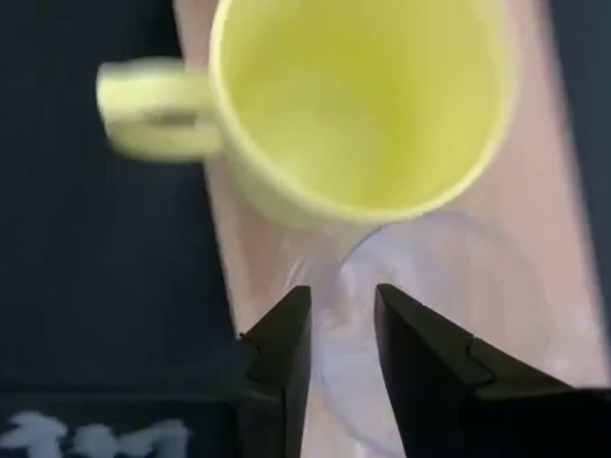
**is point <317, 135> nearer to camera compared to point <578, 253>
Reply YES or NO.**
YES

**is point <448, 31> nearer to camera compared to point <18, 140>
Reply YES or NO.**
YES

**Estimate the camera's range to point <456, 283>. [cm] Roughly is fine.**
21

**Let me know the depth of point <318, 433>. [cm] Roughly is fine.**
20

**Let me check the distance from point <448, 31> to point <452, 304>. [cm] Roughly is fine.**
13

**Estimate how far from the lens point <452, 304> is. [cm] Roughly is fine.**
21

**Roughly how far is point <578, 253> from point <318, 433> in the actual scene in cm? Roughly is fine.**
17

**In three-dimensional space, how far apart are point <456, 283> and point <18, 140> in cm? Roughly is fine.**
24

